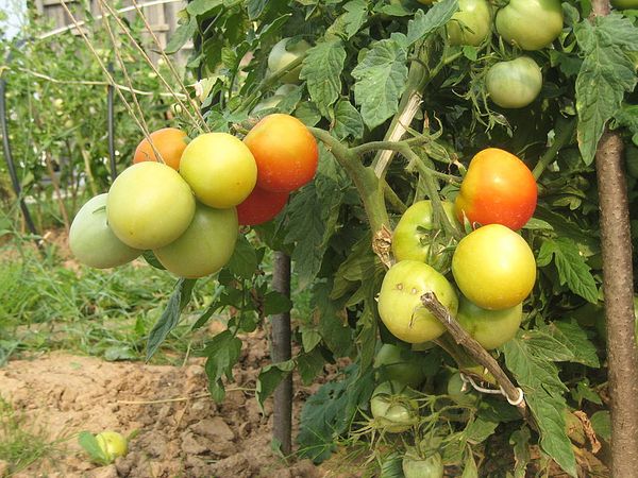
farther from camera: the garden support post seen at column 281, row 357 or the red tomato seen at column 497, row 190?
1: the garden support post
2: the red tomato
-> 1
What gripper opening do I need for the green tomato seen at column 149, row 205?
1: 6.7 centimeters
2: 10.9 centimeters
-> 1
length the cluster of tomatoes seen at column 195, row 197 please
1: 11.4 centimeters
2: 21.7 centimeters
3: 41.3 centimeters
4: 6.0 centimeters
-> 2
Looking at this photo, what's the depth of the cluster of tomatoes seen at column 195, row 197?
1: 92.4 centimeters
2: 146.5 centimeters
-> 1
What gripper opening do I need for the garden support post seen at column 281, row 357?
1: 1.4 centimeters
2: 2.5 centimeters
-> 2
